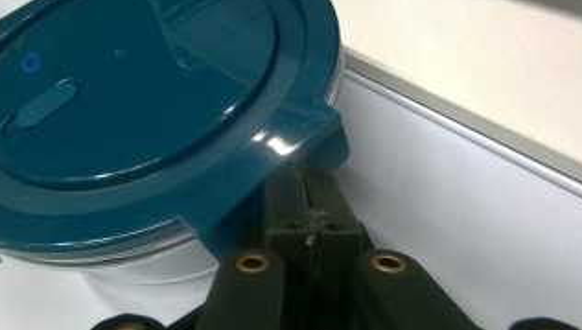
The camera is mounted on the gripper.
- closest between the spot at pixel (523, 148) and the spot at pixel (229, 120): The spot at pixel (229, 120)
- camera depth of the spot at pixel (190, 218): 8 centimeters
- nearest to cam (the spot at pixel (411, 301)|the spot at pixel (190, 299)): The spot at pixel (411, 301)
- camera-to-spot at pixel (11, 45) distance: 15 centimeters
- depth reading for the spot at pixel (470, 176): 17 centimeters
